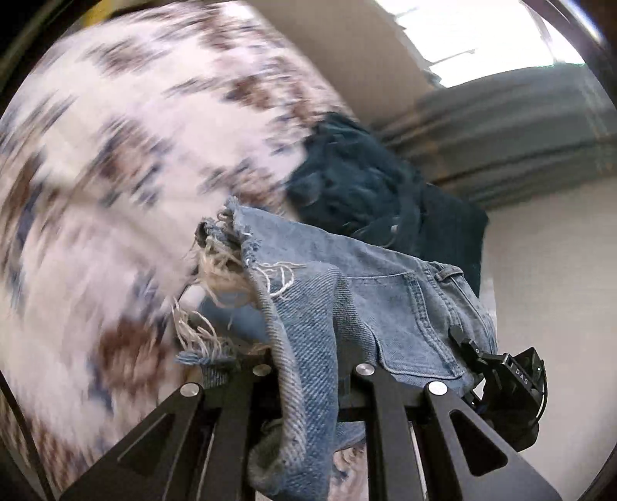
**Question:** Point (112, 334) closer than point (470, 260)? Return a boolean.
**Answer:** True

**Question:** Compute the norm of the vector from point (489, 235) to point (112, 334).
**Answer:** My estimate is 169.5 cm.

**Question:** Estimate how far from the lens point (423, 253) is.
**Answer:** 88.1 cm.

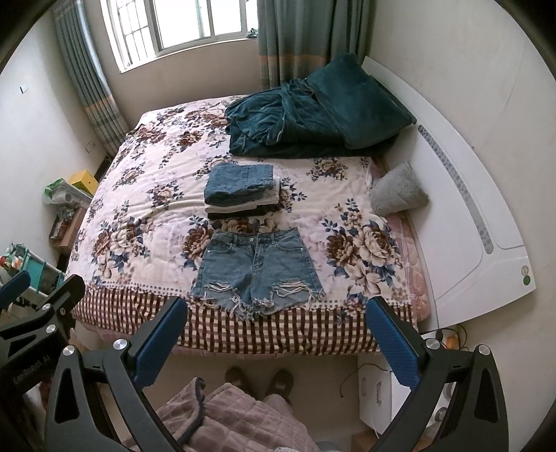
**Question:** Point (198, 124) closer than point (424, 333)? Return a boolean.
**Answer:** False

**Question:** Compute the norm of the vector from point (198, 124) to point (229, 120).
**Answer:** My estimate is 24.1 cm.

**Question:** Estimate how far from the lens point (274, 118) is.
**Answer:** 103.0 cm.

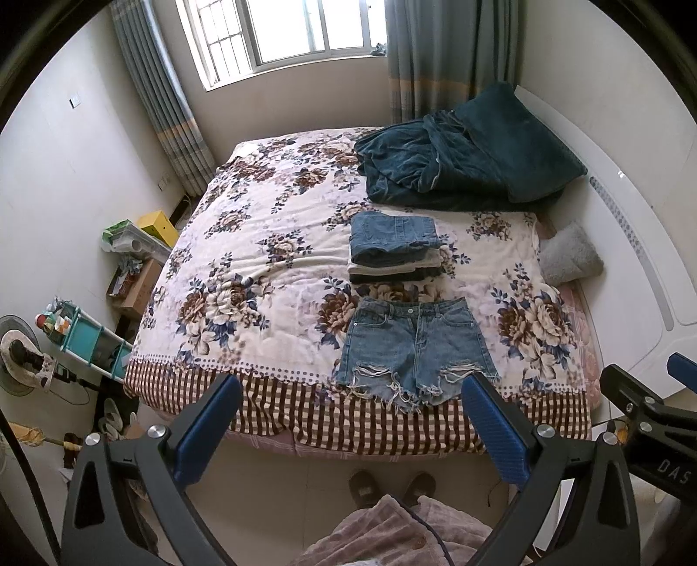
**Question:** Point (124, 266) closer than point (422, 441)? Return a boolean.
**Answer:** False

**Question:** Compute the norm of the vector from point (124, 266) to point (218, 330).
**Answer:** My estimate is 126.6 cm.

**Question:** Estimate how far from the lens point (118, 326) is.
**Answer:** 133.4 cm.

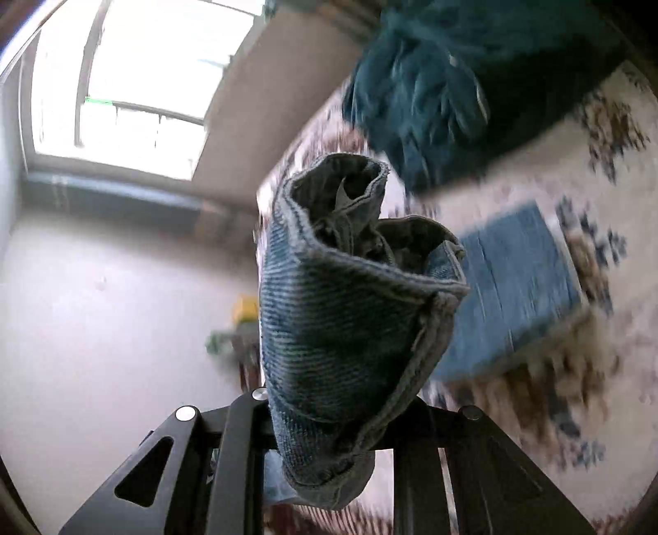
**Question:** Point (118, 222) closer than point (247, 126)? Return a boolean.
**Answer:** False

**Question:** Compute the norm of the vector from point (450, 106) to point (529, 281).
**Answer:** My estimate is 35.4 cm.

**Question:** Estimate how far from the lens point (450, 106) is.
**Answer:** 35.3 cm.

